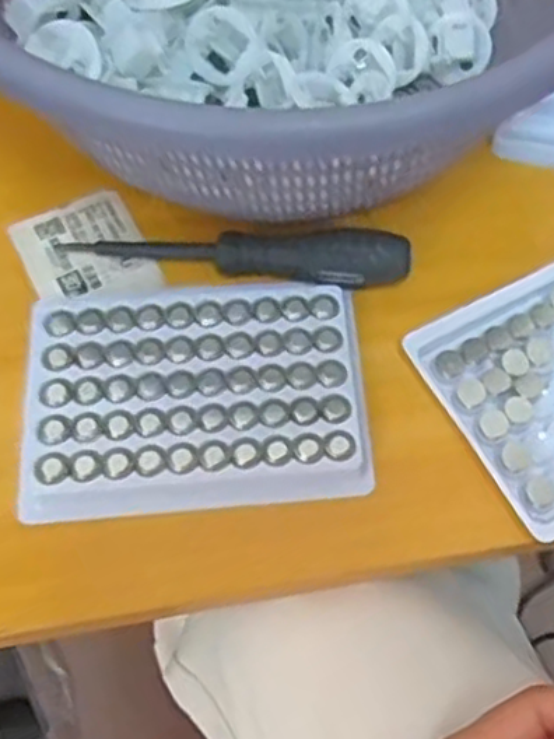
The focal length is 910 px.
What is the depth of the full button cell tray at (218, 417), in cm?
34.8
